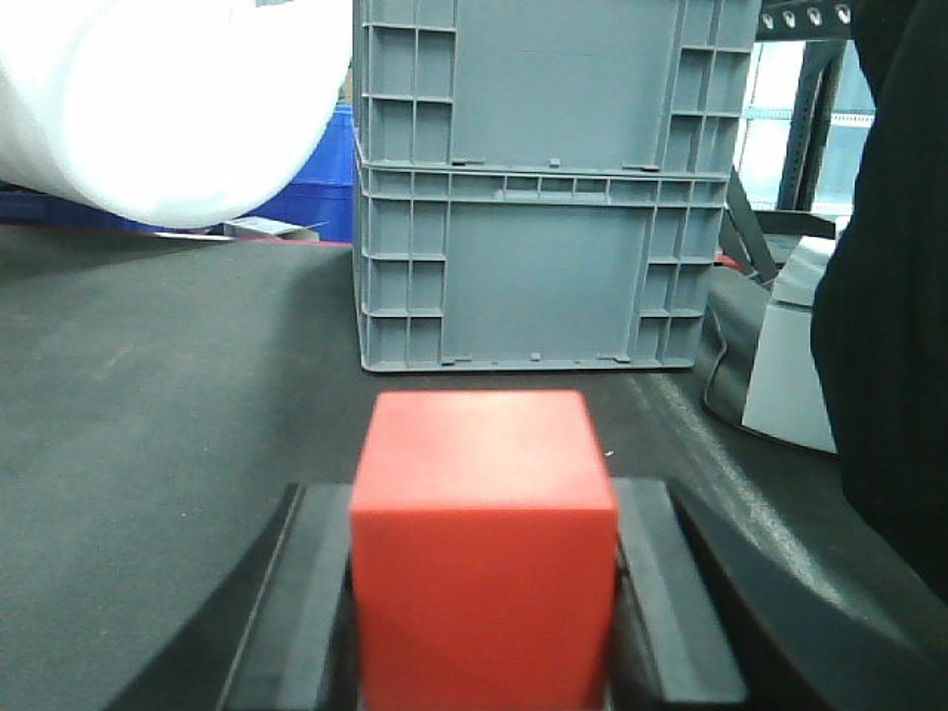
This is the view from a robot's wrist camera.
### Tell me how wide the grey crate is. (in metres) Reply in plain English.
0.227 m, roughly.

### What is the length of the grey crate at its widest or tallest, whichever is longer? (in metres) Reply in plain English.
I'd put the grey crate at 0.408 m.

### How far back from the lens is the grey crate? (in metres) Reply in plain English.
I'd say 0.800 m.

### Please report the distance between the lens and the magnetic block. (in metres) Reply in plain English.
Looks like 0.083 m.

### Checking: how far is the white roll from the magnetic block? (in metres) Reply in plain English.
The distance is about 1.233 m.

